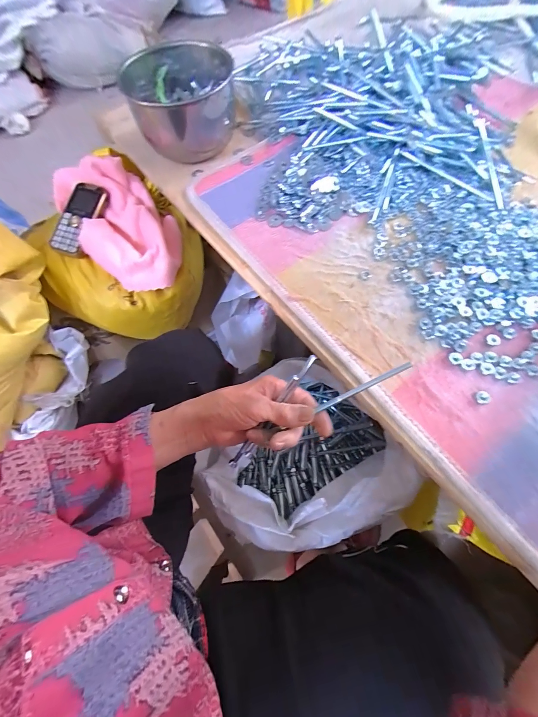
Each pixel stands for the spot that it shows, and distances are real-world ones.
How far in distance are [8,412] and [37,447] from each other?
0.915 feet

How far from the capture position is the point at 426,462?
28.9cm

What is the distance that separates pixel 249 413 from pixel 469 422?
23.1 cm

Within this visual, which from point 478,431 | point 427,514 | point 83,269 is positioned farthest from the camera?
point 427,514

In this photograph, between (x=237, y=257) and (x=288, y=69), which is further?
(x=288, y=69)

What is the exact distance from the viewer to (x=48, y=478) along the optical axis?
0.934 feet

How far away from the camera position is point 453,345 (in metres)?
0.33

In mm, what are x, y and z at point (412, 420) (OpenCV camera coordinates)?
(151, 65, 297)

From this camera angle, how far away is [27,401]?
19.87 inches

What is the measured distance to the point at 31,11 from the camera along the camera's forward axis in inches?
41.44

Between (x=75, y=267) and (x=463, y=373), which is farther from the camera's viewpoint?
(x=75, y=267)

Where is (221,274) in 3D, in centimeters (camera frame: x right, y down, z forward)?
(-9.9, -17.6, 59.4)

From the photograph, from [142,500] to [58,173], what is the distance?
21.24 inches

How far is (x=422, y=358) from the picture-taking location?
32.3 centimetres

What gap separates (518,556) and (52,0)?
198.8 cm

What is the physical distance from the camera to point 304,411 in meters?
0.27

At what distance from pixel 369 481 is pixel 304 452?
0.14 metres

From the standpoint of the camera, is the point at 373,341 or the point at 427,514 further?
the point at 427,514

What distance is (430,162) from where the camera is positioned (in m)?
0.40

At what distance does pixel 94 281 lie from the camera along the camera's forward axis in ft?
1.51

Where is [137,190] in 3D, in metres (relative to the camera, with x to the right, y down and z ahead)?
(-0.228, -0.292, 0.489)

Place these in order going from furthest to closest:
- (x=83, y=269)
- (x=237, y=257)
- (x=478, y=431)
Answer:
1. (x=83, y=269)
2. (x=237, y=257)
3. (x=478, y=431)

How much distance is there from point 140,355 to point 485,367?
412 mm
